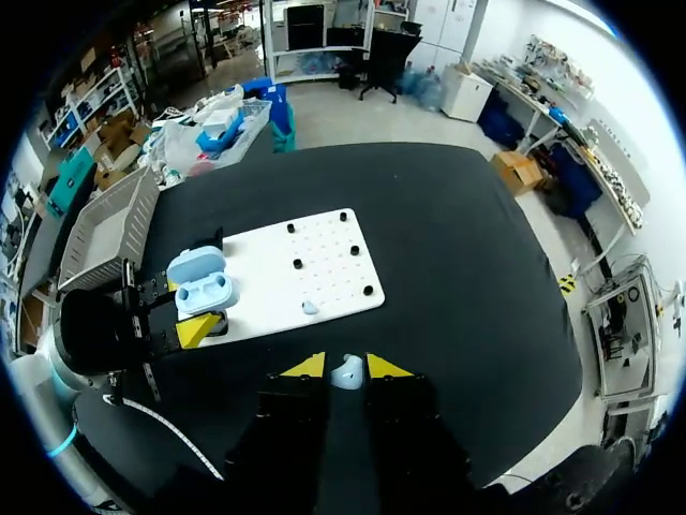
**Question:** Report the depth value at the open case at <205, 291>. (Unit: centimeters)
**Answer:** 13.8cm

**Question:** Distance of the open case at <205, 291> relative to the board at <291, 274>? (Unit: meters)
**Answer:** 0.165m

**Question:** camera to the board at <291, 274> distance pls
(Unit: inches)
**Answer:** 11.9in

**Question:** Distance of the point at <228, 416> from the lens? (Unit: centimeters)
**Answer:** 22.2cm

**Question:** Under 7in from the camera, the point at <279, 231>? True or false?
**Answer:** false

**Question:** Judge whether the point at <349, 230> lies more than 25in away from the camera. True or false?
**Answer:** false

